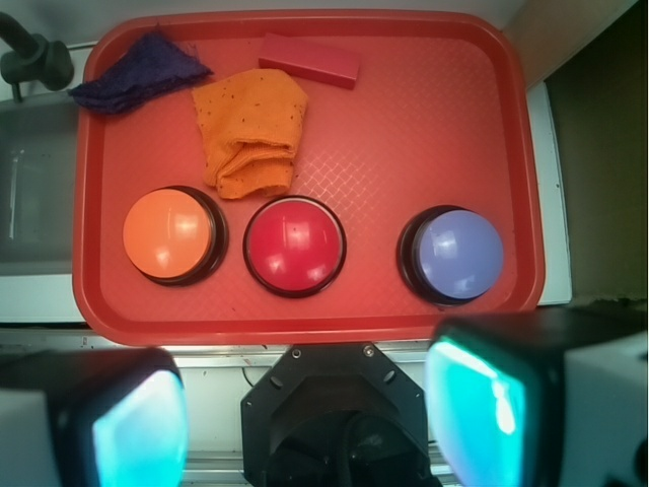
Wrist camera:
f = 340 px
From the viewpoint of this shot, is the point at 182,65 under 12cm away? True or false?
False.
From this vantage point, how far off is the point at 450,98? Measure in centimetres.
31cm.
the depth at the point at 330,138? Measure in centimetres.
31cm.
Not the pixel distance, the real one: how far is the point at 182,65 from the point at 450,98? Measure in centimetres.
26cm.
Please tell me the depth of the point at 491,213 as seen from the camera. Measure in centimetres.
30cm.
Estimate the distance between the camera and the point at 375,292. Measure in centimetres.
29cm.
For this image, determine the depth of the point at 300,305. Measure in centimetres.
29cm.
